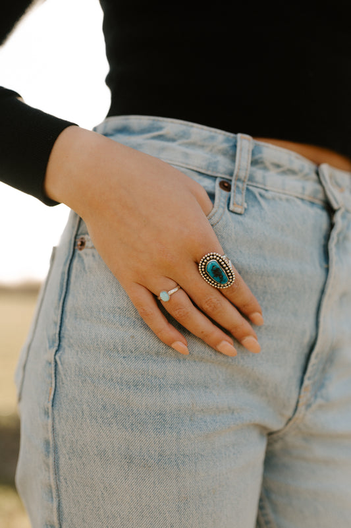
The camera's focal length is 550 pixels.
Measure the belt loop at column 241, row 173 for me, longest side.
5.5 cm.
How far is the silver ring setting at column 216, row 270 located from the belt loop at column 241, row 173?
7.9 cm.
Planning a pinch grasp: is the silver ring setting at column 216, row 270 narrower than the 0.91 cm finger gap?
No.
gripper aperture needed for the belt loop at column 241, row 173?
1.0 cm.
